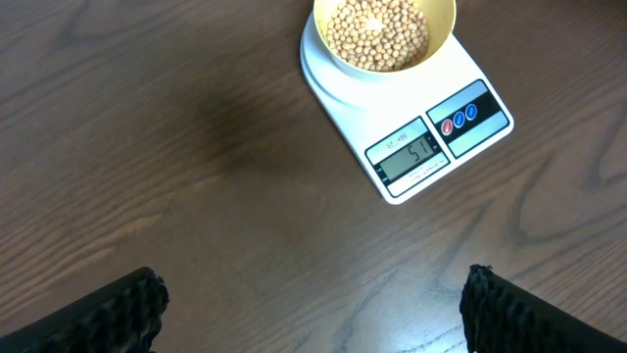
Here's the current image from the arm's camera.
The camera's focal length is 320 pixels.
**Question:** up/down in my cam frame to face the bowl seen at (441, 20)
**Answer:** up

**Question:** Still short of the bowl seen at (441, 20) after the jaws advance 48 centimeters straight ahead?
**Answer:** no

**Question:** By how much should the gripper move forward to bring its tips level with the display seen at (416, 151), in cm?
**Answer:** 22.1 centimeters

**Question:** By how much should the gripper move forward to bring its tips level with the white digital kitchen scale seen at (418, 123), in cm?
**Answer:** 23.3 centimeters

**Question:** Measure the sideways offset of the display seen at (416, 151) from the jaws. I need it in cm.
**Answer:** 9.9 centimeters right

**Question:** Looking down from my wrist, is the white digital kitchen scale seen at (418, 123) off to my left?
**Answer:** no

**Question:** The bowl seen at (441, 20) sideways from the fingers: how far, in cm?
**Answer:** 11.2 centimeters right

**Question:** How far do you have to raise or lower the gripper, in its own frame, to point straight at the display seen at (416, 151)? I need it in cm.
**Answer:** 4.3 centimeters down

